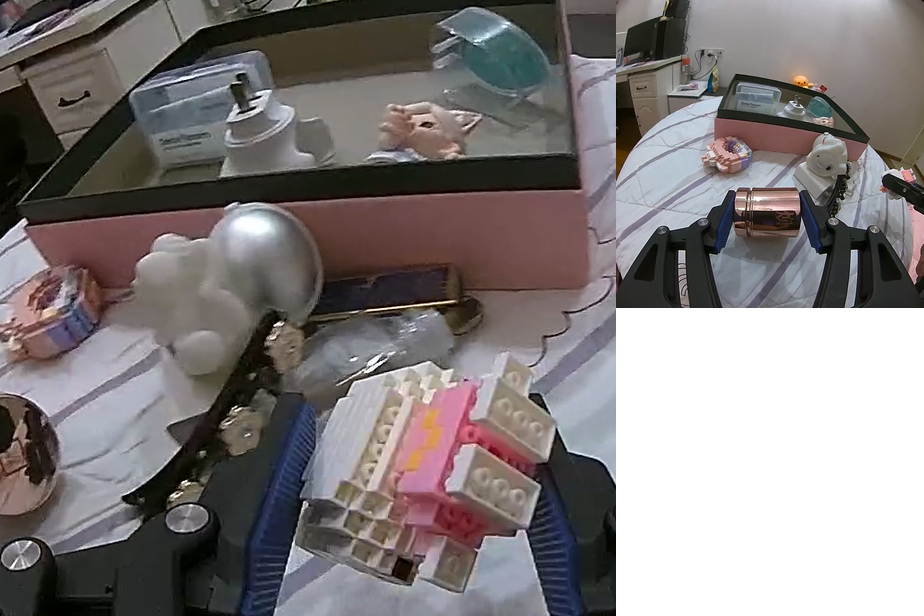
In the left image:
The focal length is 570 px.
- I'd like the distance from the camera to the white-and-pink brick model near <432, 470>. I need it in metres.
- The range from the camera to the white-and-pink brick model near <432, 470> is 0.088 m.
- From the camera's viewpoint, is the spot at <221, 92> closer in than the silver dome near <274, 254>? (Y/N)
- N
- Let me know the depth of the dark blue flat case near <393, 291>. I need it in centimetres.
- Relative to the camera, the dark blue flat case near <393, 291> sits at a depth of 21.6 cm.
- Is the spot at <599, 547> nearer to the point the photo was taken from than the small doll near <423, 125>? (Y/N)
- Y
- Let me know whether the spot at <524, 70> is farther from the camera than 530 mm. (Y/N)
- N
